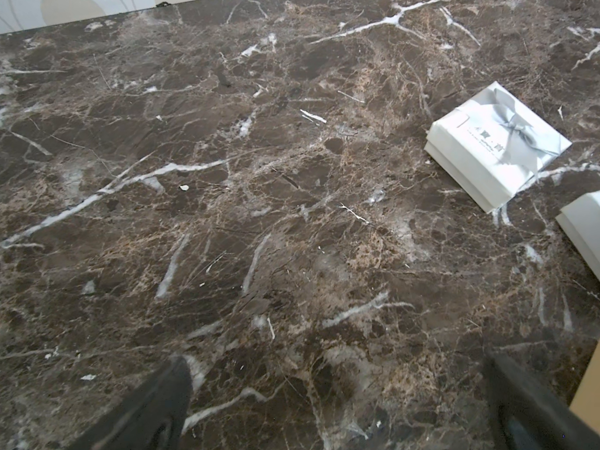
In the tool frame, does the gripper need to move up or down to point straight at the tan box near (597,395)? down
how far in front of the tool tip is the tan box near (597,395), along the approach 40 mm
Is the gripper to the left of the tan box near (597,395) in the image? yes
